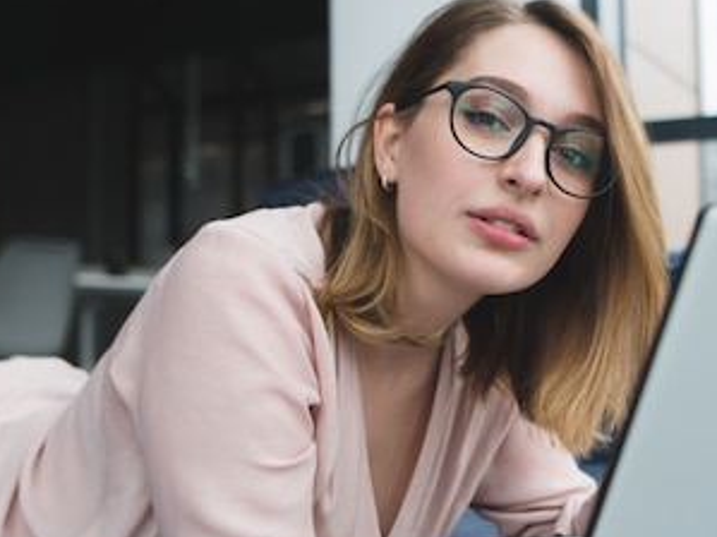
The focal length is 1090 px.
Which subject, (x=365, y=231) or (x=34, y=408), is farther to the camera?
(x=34, y=408)

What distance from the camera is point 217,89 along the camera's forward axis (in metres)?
9.61

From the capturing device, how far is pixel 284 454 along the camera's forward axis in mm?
936

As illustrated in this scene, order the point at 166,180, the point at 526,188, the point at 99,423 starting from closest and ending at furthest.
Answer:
the point at 526,188 < the point at 99,423 < the point at 166,180

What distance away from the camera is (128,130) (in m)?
9.84

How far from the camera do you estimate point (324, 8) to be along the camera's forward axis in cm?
719

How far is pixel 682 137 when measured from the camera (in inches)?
95.7

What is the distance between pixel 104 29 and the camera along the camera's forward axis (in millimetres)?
8697

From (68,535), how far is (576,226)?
639mm

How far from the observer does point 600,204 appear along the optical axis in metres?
1.13

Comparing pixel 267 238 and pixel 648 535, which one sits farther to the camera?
pixel 267 238

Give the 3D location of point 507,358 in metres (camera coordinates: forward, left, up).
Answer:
(1.28, -0.18, -0.11)

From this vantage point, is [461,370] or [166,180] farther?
[166,180]

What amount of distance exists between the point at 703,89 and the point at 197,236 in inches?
76.0

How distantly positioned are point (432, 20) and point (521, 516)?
627mm

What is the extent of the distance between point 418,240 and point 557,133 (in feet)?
0.55

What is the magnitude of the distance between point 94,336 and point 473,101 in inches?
202

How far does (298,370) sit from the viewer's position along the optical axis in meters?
0.99

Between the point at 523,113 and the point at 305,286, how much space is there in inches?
10.2

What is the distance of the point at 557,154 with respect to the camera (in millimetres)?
1004

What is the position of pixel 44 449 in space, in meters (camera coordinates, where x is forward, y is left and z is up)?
(1.34, 0.37, -0.22)

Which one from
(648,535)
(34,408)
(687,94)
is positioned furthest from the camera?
(687,94)

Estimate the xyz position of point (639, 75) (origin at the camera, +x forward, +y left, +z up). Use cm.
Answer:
(270, -71, 49)
